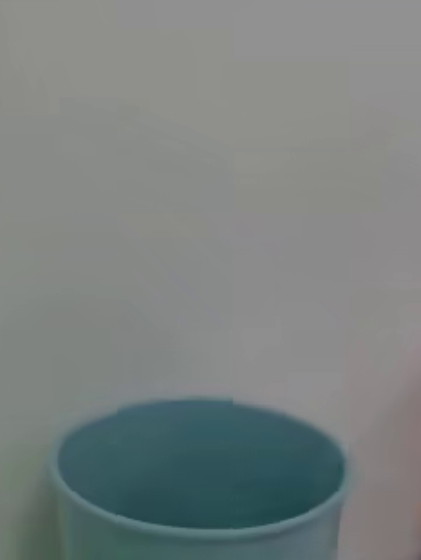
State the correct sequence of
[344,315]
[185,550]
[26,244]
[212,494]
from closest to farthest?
[185,550], [26,244], [212,494], [344,315]

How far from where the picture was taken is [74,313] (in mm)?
435

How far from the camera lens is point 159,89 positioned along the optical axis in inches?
17.21

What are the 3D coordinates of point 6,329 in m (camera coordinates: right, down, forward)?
(-0.120, 0.030, 0.415)

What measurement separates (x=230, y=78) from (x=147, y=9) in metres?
0.07

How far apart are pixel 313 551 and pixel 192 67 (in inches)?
11.41

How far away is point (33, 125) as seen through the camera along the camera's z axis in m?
0.40

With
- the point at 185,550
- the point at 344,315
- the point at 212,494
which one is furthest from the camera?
the point at 344,315

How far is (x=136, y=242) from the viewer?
0.45 m

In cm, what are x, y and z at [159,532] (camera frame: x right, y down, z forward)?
(-2.3, 11.4, 31.4)

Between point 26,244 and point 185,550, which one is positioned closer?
point 185,550

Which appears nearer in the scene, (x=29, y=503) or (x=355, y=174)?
(x=29, y=503)

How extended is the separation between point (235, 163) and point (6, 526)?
0.28 meters

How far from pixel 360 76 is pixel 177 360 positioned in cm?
23.6

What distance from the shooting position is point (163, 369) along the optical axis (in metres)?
0.47

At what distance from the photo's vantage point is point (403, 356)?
58.7 centimetres

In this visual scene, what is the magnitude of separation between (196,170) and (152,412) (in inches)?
6.21

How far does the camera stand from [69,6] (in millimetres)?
402

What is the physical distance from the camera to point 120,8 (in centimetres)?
41.6

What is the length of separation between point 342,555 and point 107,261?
349 mm

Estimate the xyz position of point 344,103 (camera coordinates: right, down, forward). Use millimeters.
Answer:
(93, -122, 506)

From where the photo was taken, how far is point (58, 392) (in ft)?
1.44

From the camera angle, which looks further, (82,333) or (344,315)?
(344,315)
